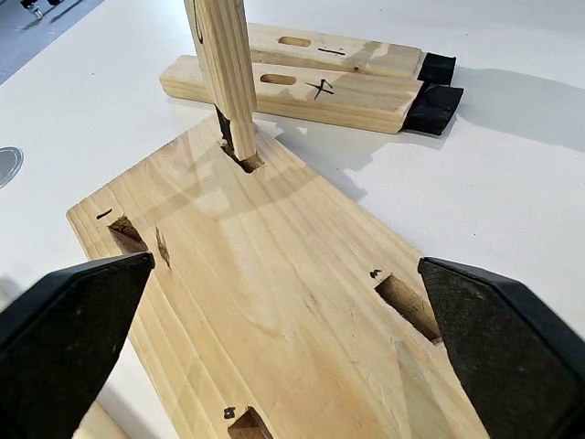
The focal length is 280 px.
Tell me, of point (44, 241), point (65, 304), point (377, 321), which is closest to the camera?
point (65, 304)

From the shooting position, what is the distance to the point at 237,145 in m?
0.173

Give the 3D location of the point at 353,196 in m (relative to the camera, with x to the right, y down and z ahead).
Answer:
(0.042, -0.030, 0.192)

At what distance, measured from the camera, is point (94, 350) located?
7.0 centimetres

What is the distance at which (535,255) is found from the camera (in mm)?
157

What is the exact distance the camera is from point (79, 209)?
0.186 metres

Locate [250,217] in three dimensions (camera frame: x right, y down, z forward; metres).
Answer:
(-0.025, -0.013, 0.166)

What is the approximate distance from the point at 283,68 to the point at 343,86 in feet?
0.183

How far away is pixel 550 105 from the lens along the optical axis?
8.05 inches

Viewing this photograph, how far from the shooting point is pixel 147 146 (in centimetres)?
24.1

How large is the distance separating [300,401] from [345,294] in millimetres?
51

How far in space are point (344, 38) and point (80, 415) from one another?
0.946 ft

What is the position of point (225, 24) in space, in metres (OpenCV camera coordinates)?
(-0.031, -0.100, 0.130)

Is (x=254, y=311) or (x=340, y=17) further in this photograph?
(x=340, y=17)

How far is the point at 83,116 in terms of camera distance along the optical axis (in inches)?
10.77

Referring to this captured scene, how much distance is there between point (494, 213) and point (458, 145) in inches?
2.28

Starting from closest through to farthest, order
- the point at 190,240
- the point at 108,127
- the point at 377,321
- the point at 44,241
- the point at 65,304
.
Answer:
the point at 65,304
the point at 377,321
the point at 190,240
the point at 44,241
the point at 108,127

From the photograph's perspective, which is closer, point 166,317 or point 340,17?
point 166,317

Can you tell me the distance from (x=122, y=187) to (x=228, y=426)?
0.162 metres

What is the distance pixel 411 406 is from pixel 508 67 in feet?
0.892

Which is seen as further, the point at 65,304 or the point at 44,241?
the point at 44,241

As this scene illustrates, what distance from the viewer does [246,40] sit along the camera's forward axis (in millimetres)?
139

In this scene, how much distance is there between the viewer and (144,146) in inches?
9.49
